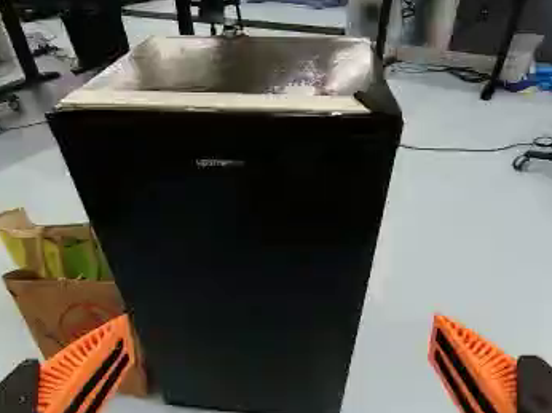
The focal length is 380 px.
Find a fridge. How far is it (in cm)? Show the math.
Position in the image: (230, 260)
Edges: (93, 227), (380, 227)
Apparent span = 380 − 93 = 287 px
Actual span ≈ 44.0 cm
Distance = focal length × actual span / apparent span = 380 × 44.0 / 287 = 58.3 cm
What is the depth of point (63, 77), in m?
3.14
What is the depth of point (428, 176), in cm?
183.0
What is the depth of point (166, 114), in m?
0.48
